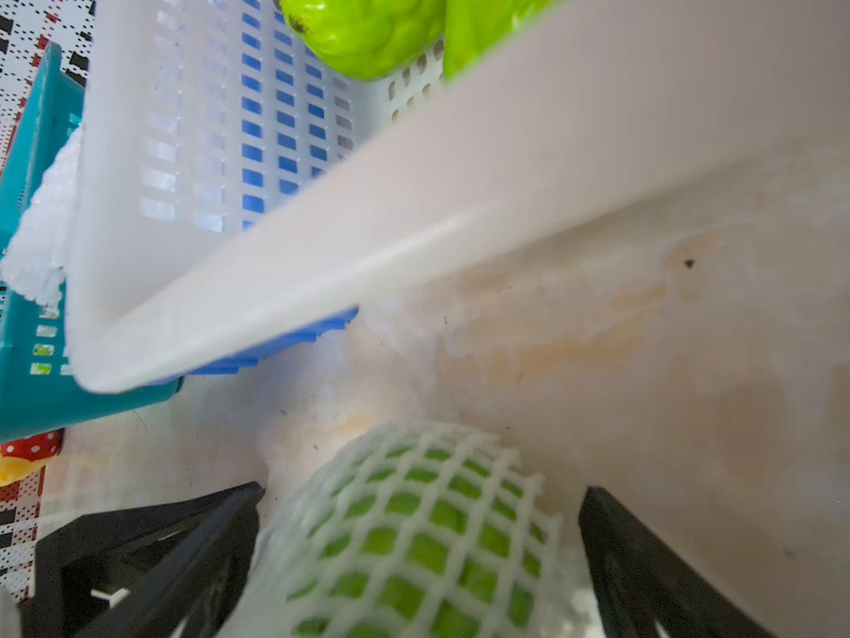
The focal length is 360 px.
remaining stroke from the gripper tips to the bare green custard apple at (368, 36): 9.2cm
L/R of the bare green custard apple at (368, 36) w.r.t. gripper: left
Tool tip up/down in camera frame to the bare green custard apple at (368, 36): up
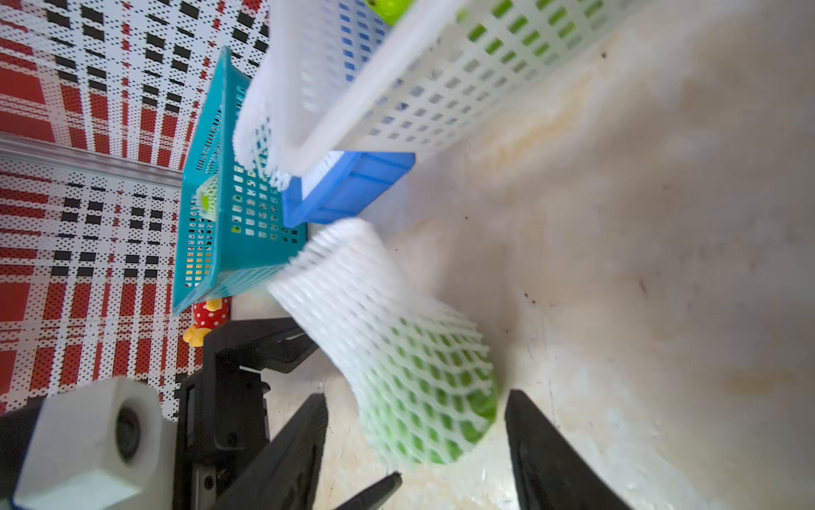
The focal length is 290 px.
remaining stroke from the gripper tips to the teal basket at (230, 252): 19.4cm
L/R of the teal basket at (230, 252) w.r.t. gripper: left
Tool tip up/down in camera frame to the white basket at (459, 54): up
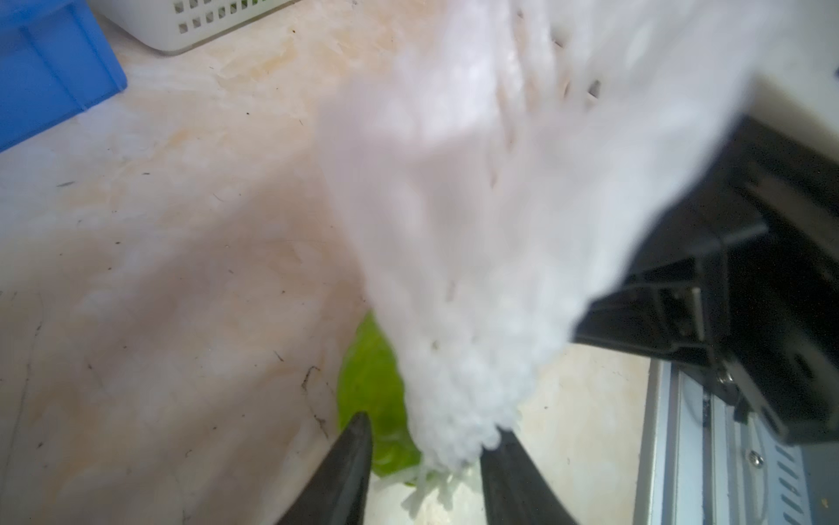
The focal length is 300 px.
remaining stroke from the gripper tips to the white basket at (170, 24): 16.9cm
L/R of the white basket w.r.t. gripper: left
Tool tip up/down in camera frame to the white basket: up
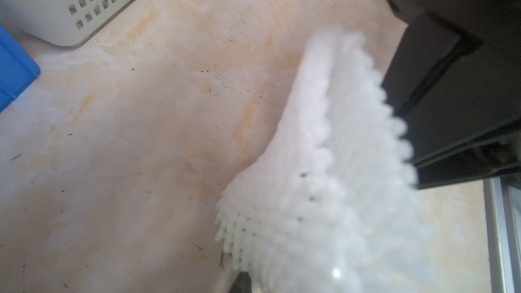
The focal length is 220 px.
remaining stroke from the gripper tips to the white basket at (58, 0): 13.4cm
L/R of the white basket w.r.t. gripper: left
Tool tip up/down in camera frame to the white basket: up
